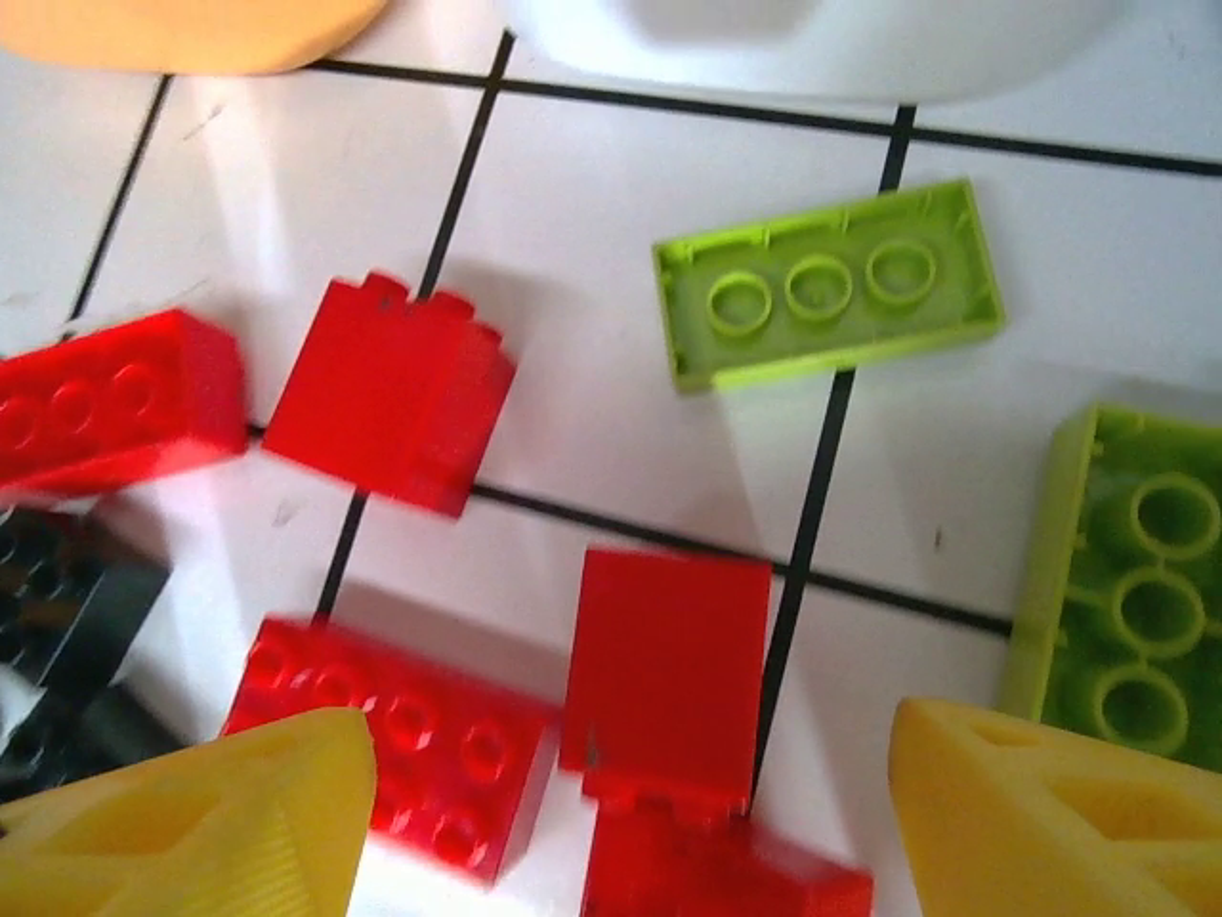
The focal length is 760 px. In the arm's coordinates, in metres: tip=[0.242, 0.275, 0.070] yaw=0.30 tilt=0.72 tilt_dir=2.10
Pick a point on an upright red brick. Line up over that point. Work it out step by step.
Upright red brick: at (667, 669)
Going straight down, the gripper lands at: (665, 720)
Gap right in the picture ≈ 0.000 m
Gap up in the picture ≈ 0.008 m
Picture right, in the arm's axes = (cos(yaw), sin(yaw)) = (cos(0.30), sin(0.30)) = (0.955, 0.296)
Picture up, in the arm's axes = (-sin(yaw), cos(yaw)) = (-0.296, 0.955)
Move = gap right × picture right + gap up × picture up = 0.000 × (0.955, 0.296) + 0.008 × (-0.296, 0.955) = (-0.002, 0.008) m
Goal = tip + move = (0.242, 0.275) + (-0.002, 0.008) = (0.240, 0.283) m
Length of the move = √((-0.002)² + 0.008²) = 0.008 m
Lined up to begin with (within 0.02 m)? 0.008 < 0.02, so yes
